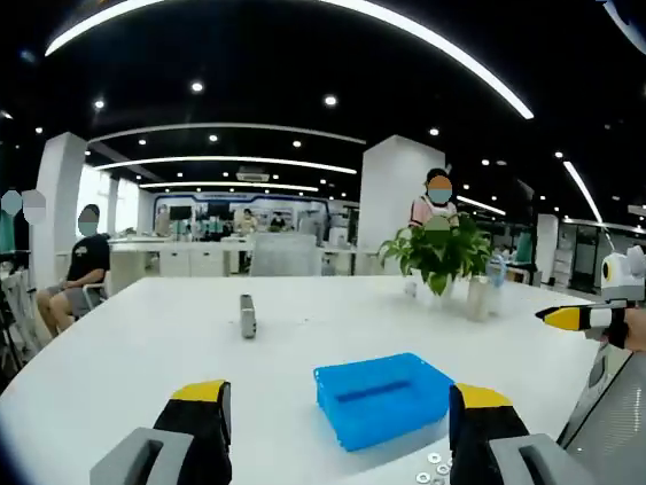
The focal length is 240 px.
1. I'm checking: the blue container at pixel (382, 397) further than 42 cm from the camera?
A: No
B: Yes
A
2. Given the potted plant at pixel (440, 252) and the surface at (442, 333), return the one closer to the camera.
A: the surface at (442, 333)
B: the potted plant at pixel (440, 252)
A
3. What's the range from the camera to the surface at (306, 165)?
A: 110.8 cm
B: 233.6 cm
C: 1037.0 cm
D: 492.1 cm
D
